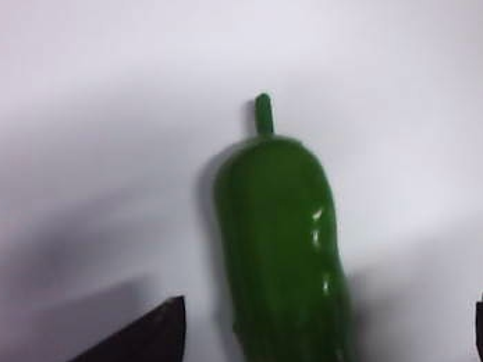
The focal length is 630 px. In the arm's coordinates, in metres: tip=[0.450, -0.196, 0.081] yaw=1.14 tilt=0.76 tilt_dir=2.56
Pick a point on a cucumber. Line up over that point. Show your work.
Cucumber: at (290, 301)
Spot straight below the gripper: (315, 341)
Offset right in the picture ≈ -0.007 m
Offset up in the picture ≈ 0.010 m
Picture right, in the arm's axes = (cos(yaw), sin(yaw)) = (cos(1.14), sin(1.14)) = (0.418, 0.909)
Picture up, in the arm's axes = (-sin(yaw), cos(yaw)) = (-0.909, 0.418)
Move = offset right × picture right + offset up × picture up = -0.007 × (0.418, 0.909) + 0.010 × (-0.909, 0.418) = (-0.012, -0.002) m
Goal = tip + move = (0.450, -0.196) + (-0.012, -0.002) = (0.438, -0.198) m
Length of the move = √((-0.012)² + (-0.002)²) = 0.012 m
Lined up before the move (within 0.02 m)? 0.012 < 0.02, so yes
